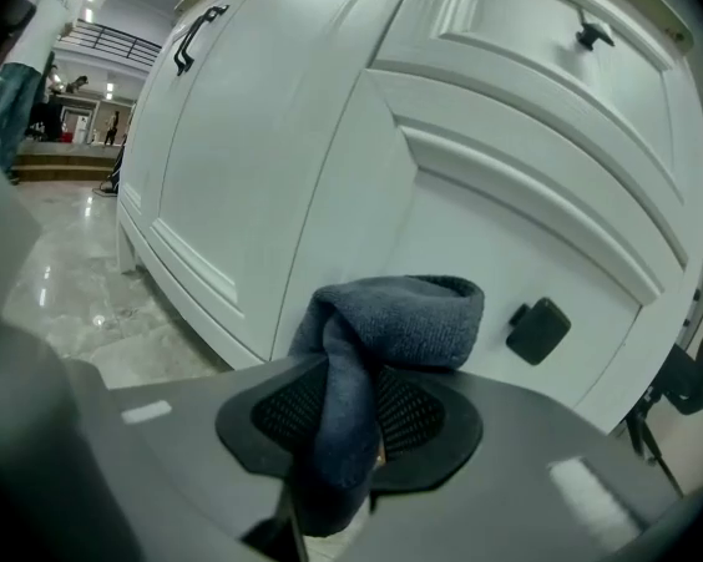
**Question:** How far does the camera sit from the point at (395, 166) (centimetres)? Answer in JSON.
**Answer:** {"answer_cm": 7.6}

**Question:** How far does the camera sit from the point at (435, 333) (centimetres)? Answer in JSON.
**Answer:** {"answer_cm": 7.8}

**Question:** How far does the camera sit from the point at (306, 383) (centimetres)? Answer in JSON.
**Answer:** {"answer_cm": 7.9}

